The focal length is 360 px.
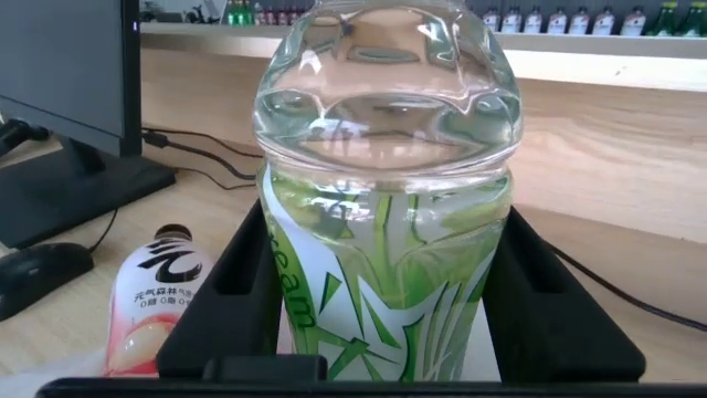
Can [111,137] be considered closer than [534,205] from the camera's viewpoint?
Yes

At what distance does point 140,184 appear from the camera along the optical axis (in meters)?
0.426

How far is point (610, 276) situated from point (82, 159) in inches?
23.02

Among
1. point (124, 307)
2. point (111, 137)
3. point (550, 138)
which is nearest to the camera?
point (124, 307)

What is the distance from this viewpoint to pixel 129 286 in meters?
0.211

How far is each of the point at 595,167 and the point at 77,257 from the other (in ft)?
1.623

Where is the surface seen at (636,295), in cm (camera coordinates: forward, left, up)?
(28.9, -22.8, -7.6)

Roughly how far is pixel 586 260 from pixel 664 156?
12.0cm

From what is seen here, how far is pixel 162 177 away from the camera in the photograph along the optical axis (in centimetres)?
43.7

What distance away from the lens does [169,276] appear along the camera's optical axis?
0.218 m

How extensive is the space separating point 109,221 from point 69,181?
11.5cm

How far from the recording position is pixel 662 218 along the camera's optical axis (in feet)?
1.147

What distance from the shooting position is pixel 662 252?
1.086 feet

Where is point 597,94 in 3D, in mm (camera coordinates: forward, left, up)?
(330, -225, 98)

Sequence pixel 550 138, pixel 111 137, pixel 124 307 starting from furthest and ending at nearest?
pixel 550 138, pixel 111 137, pixel 124 307

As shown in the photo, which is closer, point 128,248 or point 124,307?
point 124,307

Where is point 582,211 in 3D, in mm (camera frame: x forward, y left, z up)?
(381, -244, -11)

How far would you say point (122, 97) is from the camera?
0.848ft

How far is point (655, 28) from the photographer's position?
1281 mm

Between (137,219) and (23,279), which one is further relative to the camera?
(137,219)

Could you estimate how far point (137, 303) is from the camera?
201 mm

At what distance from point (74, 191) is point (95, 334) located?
0.761 feet

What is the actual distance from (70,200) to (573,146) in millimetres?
545
